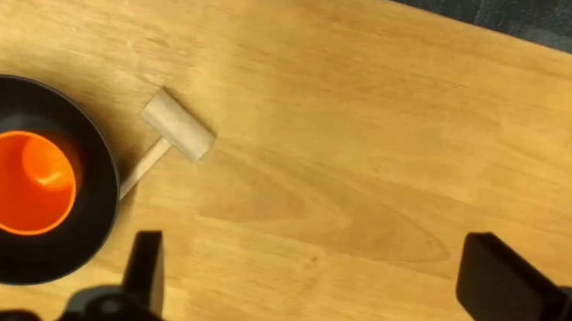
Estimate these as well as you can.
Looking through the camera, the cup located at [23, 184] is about 45.8 cm away.
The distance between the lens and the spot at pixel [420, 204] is 51.8 cm.
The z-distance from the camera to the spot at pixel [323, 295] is 53.2 cm.
